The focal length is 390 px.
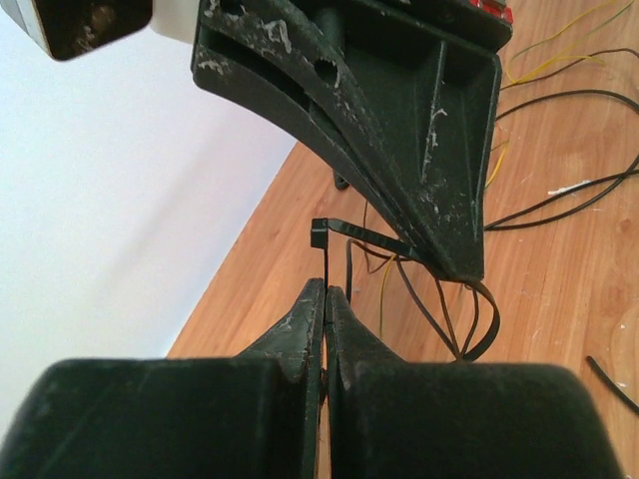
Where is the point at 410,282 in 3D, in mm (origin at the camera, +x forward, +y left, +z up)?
(299, -65, -31)

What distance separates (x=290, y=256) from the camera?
0.434m

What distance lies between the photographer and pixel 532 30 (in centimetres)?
39.8

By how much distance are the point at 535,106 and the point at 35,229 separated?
50.3cm

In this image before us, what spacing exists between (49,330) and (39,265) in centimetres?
7.1

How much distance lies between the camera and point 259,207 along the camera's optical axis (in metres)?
0.567

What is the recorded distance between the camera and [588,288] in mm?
214

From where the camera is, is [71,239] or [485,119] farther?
[71,239]

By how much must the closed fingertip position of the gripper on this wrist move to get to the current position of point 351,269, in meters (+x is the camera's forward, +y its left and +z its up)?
(0.200, -0.024, -0.005)

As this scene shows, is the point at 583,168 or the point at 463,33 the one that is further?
the point at 583,168

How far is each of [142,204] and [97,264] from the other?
90mm

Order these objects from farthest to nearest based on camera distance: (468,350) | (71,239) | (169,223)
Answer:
(169,223) > (71,239) > (468,350)

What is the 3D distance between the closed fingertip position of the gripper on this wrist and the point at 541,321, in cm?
14.5

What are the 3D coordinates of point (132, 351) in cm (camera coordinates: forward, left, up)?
(46.9, 23.5, -13.2)

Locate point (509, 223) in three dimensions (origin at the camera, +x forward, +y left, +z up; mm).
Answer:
(274, -130, 14)

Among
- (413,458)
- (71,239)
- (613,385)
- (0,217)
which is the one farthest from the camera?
(71,239)

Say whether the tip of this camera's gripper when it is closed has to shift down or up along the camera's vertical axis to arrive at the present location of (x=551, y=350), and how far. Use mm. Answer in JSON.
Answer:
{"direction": "down", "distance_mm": 39}

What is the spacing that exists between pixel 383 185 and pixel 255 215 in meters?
0.449

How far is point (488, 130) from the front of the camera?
0.132 m

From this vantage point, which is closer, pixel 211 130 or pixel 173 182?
pixel 173 182

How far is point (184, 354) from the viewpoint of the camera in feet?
1.475

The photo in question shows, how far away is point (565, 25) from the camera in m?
0.368

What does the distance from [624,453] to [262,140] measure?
21.90 inches

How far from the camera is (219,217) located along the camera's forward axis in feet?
1.816

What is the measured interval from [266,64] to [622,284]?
21.0cm

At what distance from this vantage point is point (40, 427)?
3.0 cm

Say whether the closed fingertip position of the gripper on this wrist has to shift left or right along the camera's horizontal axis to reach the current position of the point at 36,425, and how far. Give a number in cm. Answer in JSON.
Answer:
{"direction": "left", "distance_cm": 2.2}
